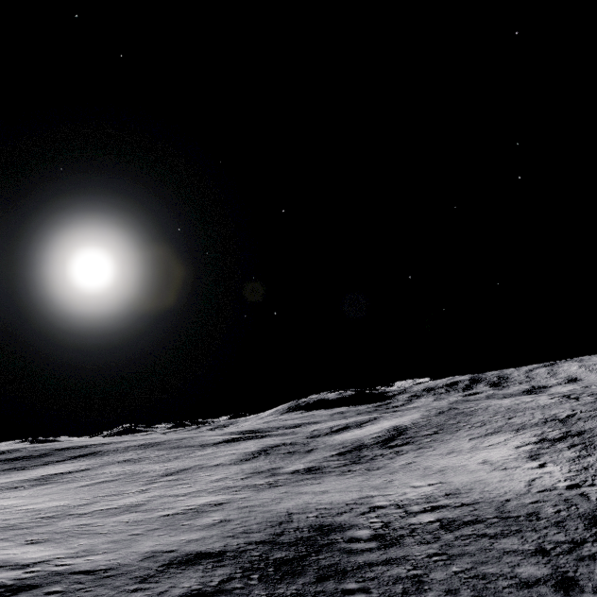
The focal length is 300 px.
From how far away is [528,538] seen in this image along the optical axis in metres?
12.2

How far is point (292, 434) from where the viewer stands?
65.1 m

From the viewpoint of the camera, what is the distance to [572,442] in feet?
87.9

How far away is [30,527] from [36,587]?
359 inches

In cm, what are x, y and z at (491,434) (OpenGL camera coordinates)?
(2208, -1579, -3460)

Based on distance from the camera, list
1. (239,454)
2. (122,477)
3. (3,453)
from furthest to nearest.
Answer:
(3,453), (239,454), (122,477)

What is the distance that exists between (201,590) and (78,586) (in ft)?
14.1

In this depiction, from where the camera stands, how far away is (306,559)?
38.6 ft

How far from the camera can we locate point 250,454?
40.9 meters

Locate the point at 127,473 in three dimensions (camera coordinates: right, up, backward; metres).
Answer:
(-20.83, -21.59, -36.79)

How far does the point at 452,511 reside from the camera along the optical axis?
50.7 ft

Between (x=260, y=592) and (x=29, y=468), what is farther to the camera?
(x=29, y=468)

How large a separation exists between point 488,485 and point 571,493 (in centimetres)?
413

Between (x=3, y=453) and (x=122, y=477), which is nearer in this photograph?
(x=122, y=477)

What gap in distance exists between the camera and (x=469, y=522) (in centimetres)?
1404

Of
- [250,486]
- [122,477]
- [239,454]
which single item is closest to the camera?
[250,486]

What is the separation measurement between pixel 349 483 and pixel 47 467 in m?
57.5

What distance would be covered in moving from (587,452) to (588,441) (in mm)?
4463

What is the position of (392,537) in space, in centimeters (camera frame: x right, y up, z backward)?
(410, -1052, -1318)

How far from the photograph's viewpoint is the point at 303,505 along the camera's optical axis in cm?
1815

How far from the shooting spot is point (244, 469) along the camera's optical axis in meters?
31.7

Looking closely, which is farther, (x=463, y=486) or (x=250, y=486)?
(x=250, y=486)

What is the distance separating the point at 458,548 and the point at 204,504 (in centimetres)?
1500
